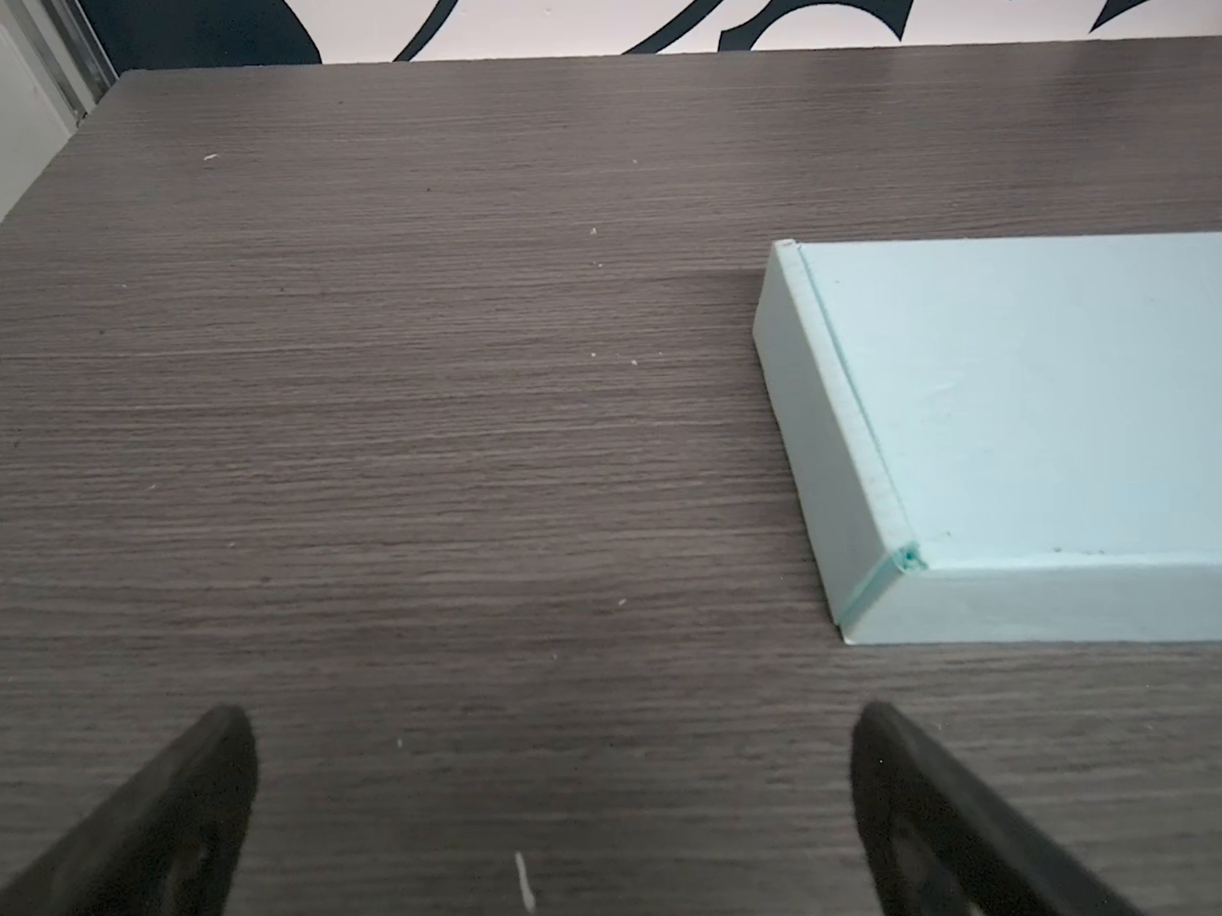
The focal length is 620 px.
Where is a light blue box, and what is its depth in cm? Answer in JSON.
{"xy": [1097, 429], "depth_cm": 15.1}
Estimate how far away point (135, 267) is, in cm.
27.0
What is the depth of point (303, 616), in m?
0.173
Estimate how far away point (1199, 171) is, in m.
0.286
